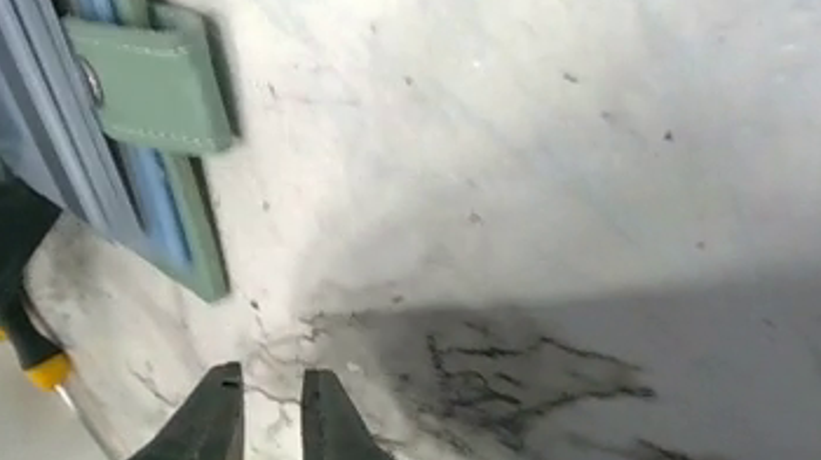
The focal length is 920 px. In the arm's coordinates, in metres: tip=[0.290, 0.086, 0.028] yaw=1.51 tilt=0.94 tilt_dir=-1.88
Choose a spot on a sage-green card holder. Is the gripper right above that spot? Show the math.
Sage-green card holder: at (155, 90)
Going straight down, the gripper lands at: (354, 345)
Offset right in the picture ~ -0.039 m
Offset up in the picture ~ 0.036 m
Picture right, in the arm's axes = (cos(yaw), sin(yaw)) = (cos(1.51), sin(1.51)) = (0.061, 0.998)
Picture up, in the arm's axes = (-sin(yaw), cos(yaw)) = (-0.998, 0.061)
Move = offset right * picture right + offset up * picture up = -0.039 * (0.061, 0.998) + 0.036 * (-0.998, 0.061) = (-0.038, -0.037) m
Target = tip + move = (0.290, 0.086) + (-0.038, -0.037) = (0.252, 0.049) m
Length of the move = sqrt((-0.038)**2 + (-0.037)**2) = 0.053 m
Lined up (within 0.02 m)? 0.053 >= 0.02, so no
